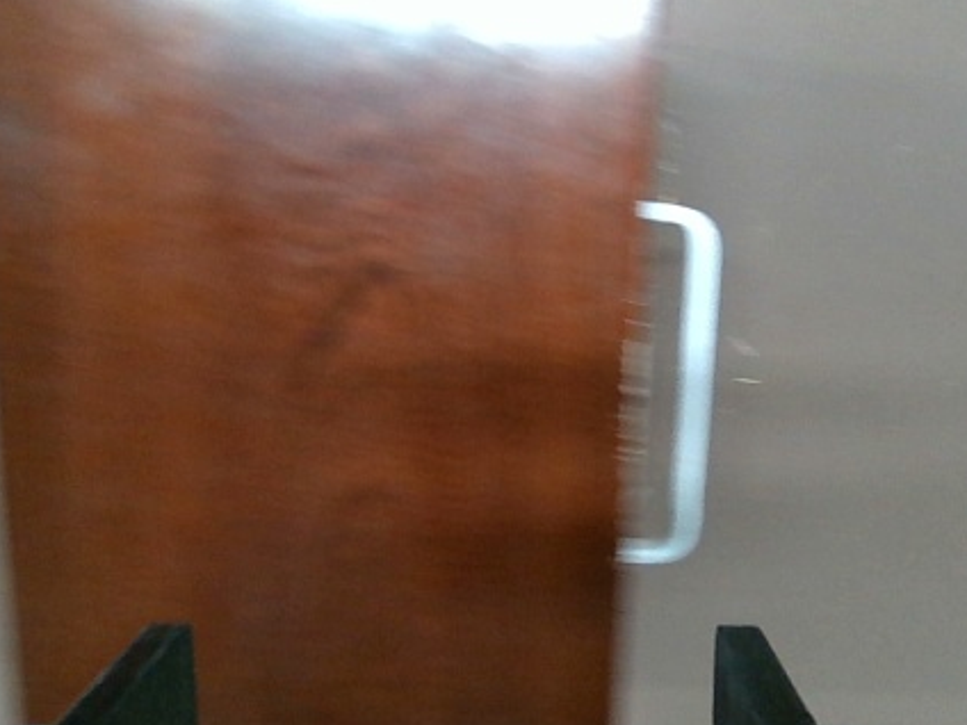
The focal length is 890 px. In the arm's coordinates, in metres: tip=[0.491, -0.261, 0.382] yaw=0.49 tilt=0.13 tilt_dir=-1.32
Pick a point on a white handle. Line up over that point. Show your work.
White handle: at (699, 231)
Where the gripper would land: (498, 383)
Gap right in the picture ≈ 0.113 m
Gap up in the picture ≈ 0.034 m
Picture right, in the arm's axes = (cos(yaw), sin(yaw)) = (cos(0.49), sin(0.49)) = (0.882, 0.471)
Picture up, in the arm's axes = (-sin(yaw), cos(yaw)) = (-0.471, 0.882)
Move = gap right × picture right + gap up × picture up = 0.113 × (0.882, 0.471) + 0.034 × (-0.471, 0.882) = (0.084, 0.083) m
Goal = tip + move = (0.491, -0.261) + (0.084, 0.083) = (0.575, -0.178) m
Length of the move = √(0.084² + 0.083²) = 0.118 m
Lined up before the move (within 0.02 m)? 0.118 ≥ 0.02, so no
